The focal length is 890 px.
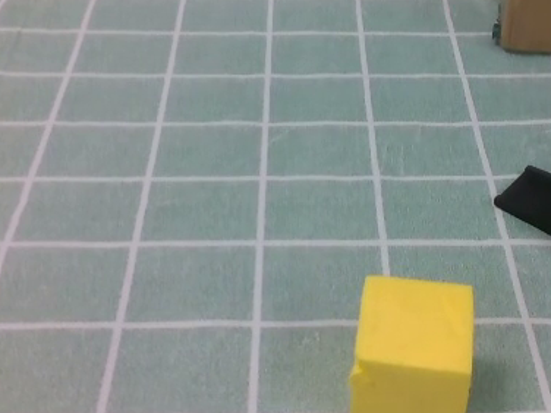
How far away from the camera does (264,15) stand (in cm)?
48.0

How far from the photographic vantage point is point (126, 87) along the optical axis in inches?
16.98

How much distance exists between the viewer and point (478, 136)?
393 millimetres

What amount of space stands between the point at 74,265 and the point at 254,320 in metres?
0.074

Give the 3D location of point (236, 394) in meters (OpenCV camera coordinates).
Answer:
(-0.013, 0.062, 0.292)

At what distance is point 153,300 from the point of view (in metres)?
0.325

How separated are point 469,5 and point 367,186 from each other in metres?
0.168

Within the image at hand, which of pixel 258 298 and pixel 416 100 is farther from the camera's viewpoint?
pixel 416 100

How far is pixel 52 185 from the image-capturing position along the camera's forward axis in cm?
37.7

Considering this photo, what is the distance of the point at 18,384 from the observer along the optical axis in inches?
11.80

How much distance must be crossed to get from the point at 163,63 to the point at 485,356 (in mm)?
229

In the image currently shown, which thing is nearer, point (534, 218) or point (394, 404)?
point (394, 404)

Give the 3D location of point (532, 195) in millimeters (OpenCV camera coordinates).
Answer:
(102, -4, 349)

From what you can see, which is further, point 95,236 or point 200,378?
point 95,236

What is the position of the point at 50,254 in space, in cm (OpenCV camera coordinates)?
(-8.5, 1.8, 34.6)

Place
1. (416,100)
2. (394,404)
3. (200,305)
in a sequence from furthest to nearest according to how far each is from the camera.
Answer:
1. (416,100)
2. (200,305)
3. (394,404)

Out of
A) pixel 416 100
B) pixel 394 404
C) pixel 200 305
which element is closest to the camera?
pixel 394 404

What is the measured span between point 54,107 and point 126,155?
0.172ft

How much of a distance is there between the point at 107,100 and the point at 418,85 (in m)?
0.147

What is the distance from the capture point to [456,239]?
343 mm

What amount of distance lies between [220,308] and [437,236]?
0.295 ft

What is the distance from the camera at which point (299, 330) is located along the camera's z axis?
311 mm

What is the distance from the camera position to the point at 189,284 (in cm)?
33.1
